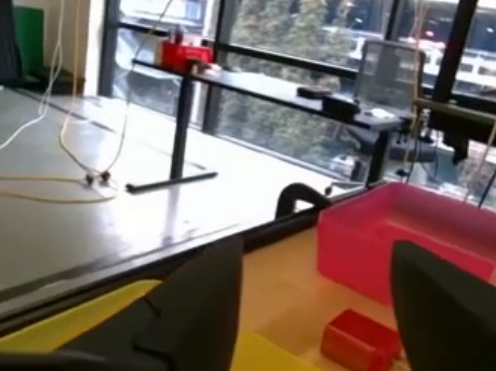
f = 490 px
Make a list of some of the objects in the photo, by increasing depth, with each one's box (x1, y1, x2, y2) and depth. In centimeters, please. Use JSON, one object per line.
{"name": "black desk", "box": [127, 60, 404, 193], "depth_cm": 240.0}
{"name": "red box", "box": [155, 41, 213, 74], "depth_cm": 268.7}
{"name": "green box", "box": [14, 6, 45, 75], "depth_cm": 455.6}

